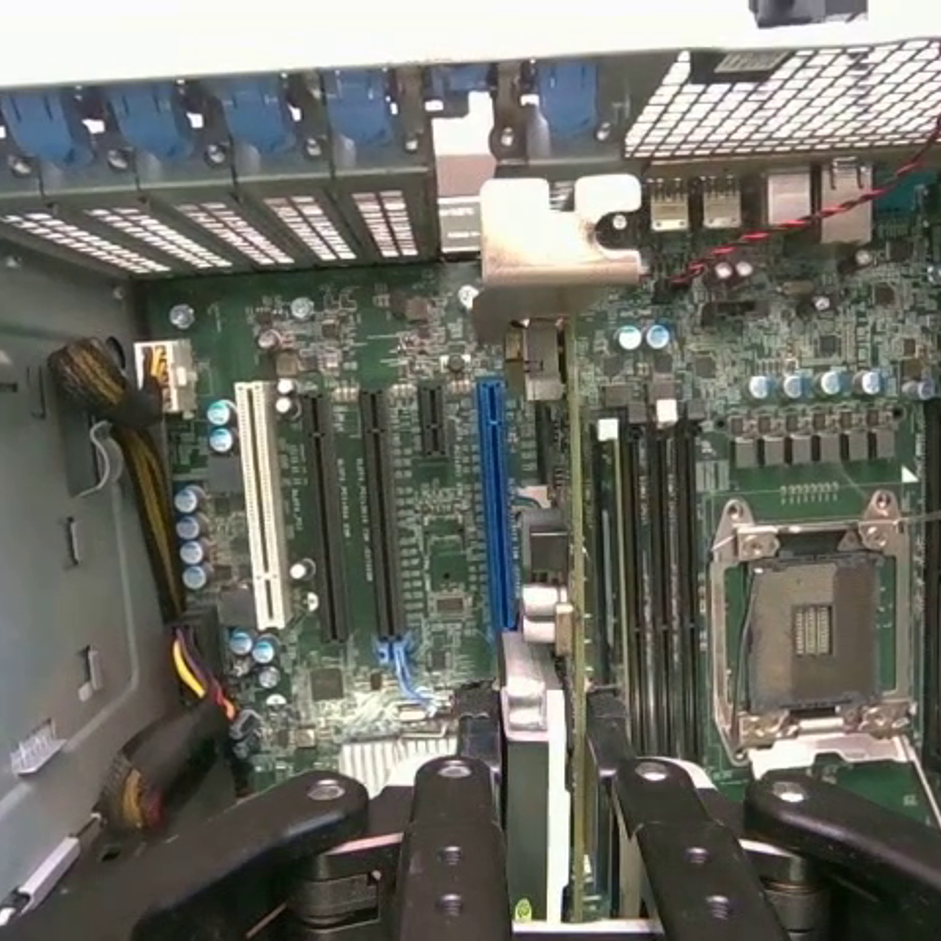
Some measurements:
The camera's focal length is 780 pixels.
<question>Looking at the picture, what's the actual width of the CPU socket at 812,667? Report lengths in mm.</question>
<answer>77 mm</answer>
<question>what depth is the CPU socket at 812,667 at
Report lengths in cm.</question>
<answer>28.9 cm</answer>
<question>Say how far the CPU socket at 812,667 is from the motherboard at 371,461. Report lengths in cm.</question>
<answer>18.1 cm</answer>
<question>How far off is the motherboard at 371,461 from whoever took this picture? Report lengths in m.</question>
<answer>0.268 m</answer>
